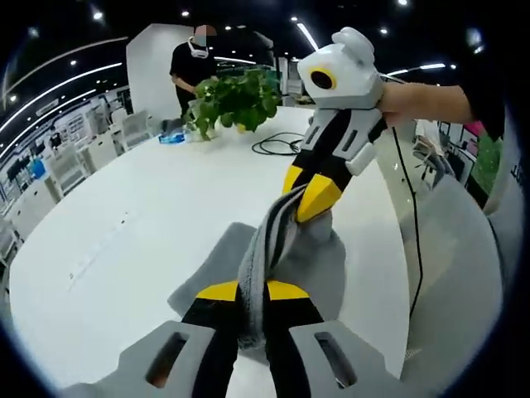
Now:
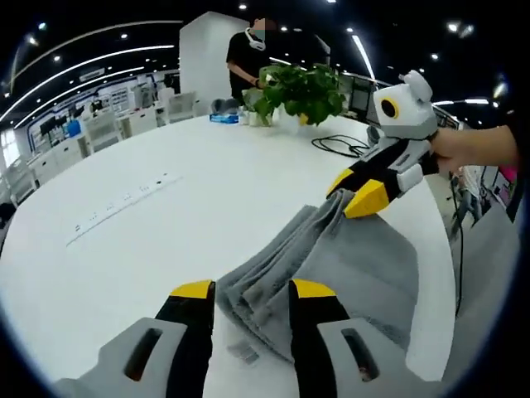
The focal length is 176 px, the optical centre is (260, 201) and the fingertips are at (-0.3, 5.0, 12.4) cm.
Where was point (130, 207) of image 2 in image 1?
[109, 247]
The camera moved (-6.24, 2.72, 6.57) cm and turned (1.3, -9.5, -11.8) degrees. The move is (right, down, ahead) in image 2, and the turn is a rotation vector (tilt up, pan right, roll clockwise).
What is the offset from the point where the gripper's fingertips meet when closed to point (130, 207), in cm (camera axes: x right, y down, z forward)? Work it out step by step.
Same point in image 1: (109, 247)
Lens distortion: too large to triangulate
Depth by eye ≈ 25.1 cm
Right of the camera ≈ -23.1 cm
Down from the camera ≈ 1.1 cm
Offset = (right, down, depth) - fingertips = (-23.1, 1.1, 25.1) - (-0.3, 5.0, 12.4) = (-22.8, -3.9, 12.7) cm
Would the fingertips close on that exact spot? no
